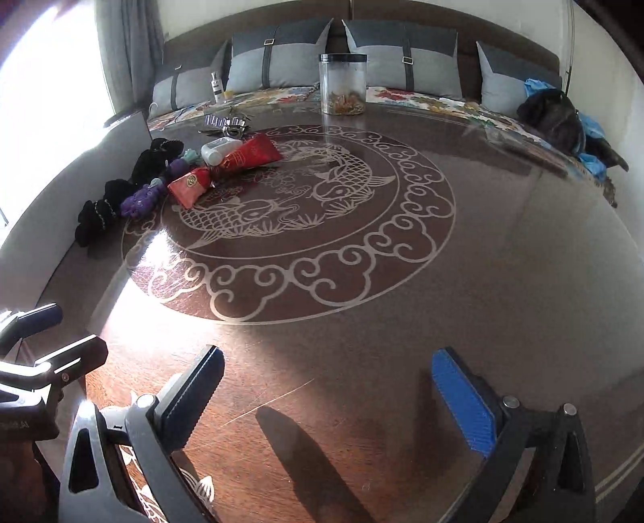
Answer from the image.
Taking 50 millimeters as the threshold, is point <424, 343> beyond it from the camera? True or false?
True.

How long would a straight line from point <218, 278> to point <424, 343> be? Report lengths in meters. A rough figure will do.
0.14 meters.

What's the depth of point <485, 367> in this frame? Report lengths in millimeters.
111 millimeters.

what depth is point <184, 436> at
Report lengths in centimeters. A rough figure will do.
6 centimeters.

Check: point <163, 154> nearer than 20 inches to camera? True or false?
True.

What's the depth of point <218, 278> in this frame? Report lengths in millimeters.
158 millimeters.

